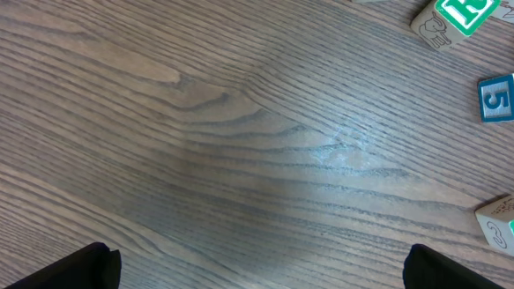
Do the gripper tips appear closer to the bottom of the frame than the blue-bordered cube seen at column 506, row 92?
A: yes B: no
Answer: A
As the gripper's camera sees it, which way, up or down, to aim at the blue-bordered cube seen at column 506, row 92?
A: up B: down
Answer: A
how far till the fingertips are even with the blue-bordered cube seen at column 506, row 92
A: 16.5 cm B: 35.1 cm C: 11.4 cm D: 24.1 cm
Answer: C
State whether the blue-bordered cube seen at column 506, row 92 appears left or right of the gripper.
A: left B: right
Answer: B
